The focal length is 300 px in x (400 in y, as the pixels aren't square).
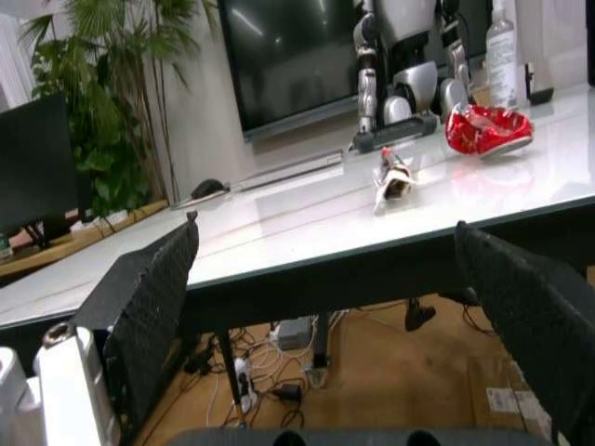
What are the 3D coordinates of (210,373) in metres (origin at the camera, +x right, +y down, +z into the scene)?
(-0.459, 0.635, 1.687)

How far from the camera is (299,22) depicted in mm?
2340

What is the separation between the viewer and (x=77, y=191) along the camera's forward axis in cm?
118.9

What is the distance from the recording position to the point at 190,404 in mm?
1508

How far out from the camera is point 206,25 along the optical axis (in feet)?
8.421

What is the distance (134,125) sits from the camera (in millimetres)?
2571

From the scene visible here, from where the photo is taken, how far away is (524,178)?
0.285m

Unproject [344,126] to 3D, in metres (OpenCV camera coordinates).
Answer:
(0.442, -0.609, 2.546)

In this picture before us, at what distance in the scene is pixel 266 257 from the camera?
30.3cm

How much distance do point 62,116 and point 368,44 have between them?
117.9 cm

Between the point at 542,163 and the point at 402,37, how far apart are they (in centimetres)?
85.5

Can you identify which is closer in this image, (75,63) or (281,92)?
(75,63)

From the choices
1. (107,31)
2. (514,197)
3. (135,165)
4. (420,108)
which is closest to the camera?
(514,197)

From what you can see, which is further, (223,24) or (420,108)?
(223,24)

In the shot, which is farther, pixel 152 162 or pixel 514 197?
pixel 152 162

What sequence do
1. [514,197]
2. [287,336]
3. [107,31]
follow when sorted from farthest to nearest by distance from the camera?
[107,31] > [287,336] > [514,197]

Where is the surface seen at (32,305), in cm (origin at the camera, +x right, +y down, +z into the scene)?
(-35.1, 8.4, 40.4)

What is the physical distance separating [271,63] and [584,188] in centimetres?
243.3

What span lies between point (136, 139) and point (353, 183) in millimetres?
2561

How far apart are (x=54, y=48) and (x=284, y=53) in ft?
5.427

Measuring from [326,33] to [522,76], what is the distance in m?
1.340

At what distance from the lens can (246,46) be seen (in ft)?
8.005

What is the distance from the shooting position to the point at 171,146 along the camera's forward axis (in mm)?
2860
